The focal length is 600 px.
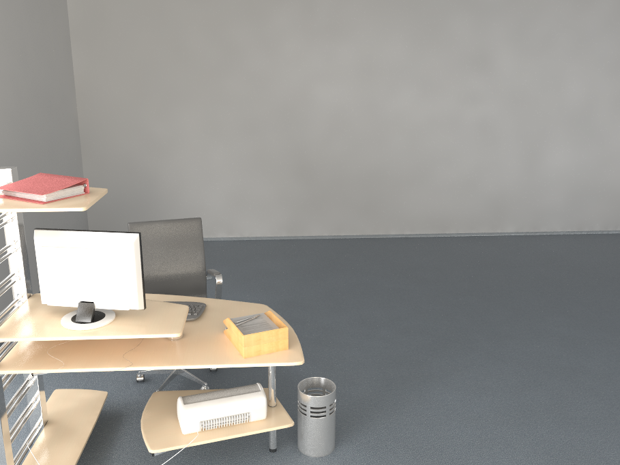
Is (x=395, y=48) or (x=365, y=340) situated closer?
(x=365, y=340)

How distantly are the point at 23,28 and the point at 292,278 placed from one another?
3333mm

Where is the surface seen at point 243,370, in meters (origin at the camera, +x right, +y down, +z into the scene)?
(-0.46, 0.96, 4.20)

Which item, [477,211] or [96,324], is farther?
[477,211]

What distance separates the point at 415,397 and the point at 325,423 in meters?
0.87

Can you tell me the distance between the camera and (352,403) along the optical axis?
380cm

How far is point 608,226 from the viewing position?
25.2 feet

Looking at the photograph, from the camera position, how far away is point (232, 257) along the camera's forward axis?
6651mm

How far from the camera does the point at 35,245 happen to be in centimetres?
279

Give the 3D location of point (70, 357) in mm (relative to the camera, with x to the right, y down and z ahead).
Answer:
(-1117, 584, 2799)

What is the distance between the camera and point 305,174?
23.6 ft

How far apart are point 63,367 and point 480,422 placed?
7.76 ft

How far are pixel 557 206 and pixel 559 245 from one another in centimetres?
62

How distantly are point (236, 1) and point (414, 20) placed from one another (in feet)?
6.55

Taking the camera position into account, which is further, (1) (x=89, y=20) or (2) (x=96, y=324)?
(1) (x=89, y=20)

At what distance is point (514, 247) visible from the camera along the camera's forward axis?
23.2 ft

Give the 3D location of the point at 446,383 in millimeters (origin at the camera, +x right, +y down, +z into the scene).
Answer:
(906, 1004, 4050)

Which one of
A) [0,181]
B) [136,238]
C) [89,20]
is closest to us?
[136,238]

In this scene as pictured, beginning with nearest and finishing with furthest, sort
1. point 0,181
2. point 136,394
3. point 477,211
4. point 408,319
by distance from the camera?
point 0,181 → point 136,394 → point 408,319 → point 477,211

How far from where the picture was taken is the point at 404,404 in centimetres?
379

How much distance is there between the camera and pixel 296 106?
6960 mm

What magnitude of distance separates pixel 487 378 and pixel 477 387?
16 centimetres

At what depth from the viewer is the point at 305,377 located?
411 centimetres
